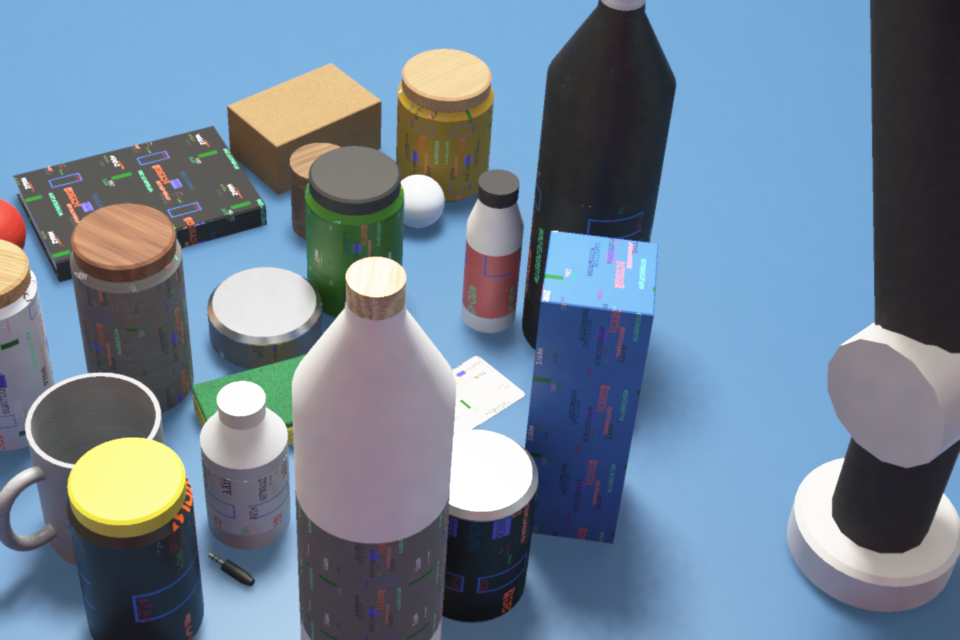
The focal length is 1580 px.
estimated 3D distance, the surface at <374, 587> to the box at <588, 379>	18.7cm.
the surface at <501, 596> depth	100.2cm.
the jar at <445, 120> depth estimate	126.7cm.
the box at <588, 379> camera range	96.8cm.
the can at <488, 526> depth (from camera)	94.7cm.
